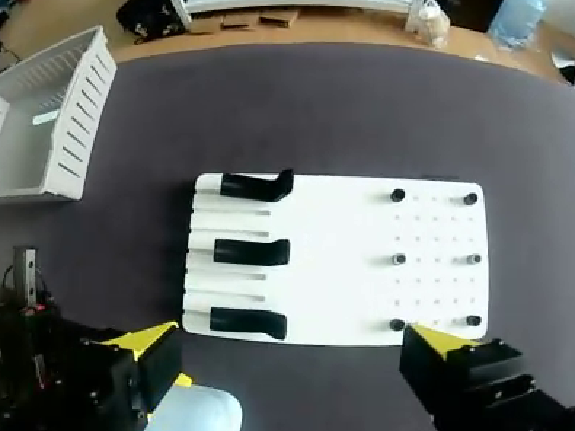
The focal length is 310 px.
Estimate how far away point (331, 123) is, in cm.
31.5
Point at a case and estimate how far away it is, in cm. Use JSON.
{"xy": [198, 425], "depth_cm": 9.0}
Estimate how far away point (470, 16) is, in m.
1.157
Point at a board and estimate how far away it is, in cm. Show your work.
Location: (334, 264)
Edges: (333, 345), (339, 177)
Size in pixels = √((339 − 333)² + (345 − 177)²) = 168 px
True size ≈ 15.8 cm
Distance = focal length × true size / size in pixels = 310 × 15.8 / 168 = 29.2 cm
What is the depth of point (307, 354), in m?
0.265
